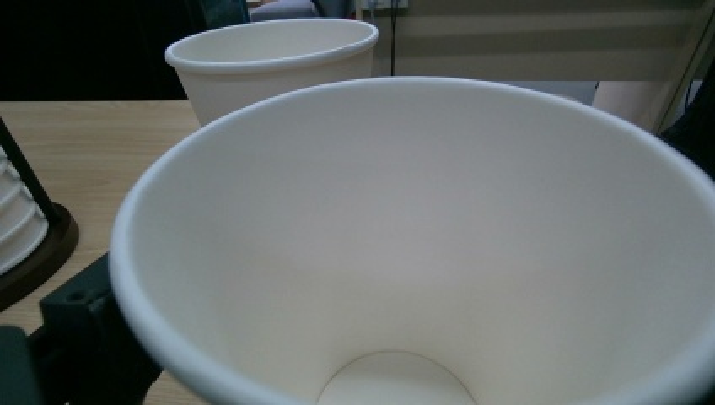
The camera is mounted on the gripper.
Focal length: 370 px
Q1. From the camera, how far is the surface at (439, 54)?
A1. 1.41 m.

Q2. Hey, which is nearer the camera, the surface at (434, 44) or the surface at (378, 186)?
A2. The surface at (378, 186).

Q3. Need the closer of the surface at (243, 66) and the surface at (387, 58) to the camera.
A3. The surface at (243, 66).

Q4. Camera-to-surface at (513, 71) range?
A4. 1.41 m.

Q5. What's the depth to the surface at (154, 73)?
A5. 1.29 m.

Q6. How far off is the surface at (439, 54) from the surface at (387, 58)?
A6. 0.20 m.

